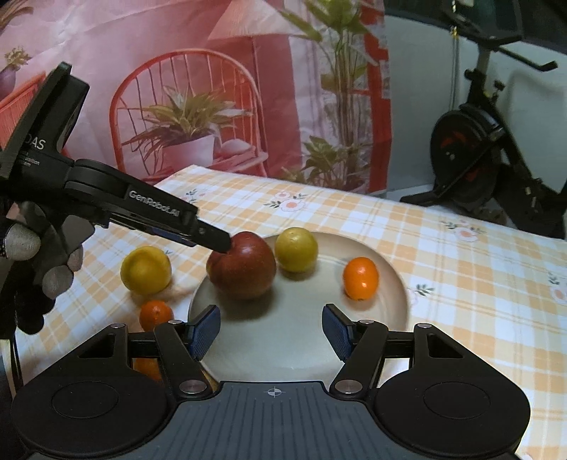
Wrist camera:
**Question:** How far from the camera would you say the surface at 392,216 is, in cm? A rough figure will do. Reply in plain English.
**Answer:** In camera coordinates, the surface at 392,216 has a depth of 35cm.

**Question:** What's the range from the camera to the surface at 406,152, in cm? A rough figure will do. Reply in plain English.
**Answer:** The surface at 406,152 sits 126cm from the camera.

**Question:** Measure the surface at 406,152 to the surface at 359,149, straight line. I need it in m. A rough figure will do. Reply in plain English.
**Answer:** The Euclidean distance from the surface at 406,152 to the surface at 359,149 measures 0.63m.

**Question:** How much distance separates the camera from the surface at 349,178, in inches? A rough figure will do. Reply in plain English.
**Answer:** From the lens, the surface at 349,178 is about 35in away.

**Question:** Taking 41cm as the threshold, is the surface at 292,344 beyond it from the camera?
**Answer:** Nope.

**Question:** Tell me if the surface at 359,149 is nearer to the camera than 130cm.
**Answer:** Yep.

